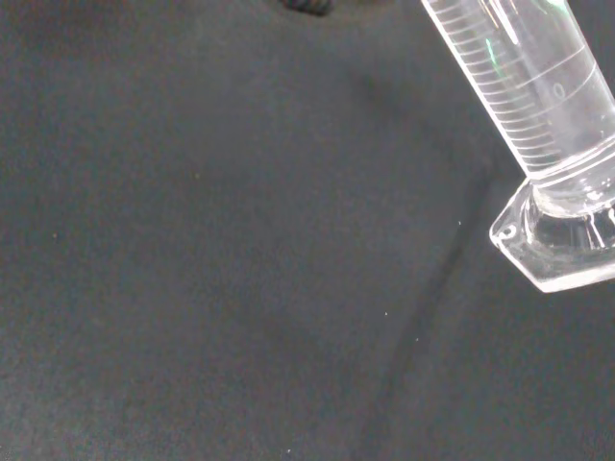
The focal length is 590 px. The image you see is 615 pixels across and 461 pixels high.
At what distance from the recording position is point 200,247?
239 millimetres

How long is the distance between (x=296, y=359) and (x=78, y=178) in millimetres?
113

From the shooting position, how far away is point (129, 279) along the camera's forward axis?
9.01 inches

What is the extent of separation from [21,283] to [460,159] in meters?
0.197

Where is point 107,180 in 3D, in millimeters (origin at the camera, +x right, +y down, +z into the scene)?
(-79, -20, 231)

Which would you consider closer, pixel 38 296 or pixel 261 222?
pixel 38 296

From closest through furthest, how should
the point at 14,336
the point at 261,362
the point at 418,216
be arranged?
the point at 14,336, the point at 261,362, the point at 418,216

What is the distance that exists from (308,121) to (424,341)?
11.2 cm

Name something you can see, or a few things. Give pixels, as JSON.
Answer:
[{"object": "cylinder", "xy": [524, 82]}]

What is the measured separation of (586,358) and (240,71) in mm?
215

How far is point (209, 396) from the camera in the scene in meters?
0.232

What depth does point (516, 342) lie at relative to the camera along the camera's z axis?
279 millimetres

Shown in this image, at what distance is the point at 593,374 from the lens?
0.291 m

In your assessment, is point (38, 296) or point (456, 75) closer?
point (38, 296)

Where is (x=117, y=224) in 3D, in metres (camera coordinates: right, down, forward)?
(-0.075, -0.003, 0.230)

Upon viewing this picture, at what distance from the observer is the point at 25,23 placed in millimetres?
230

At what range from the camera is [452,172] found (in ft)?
0.921

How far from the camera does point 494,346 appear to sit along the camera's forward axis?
0.276 metres
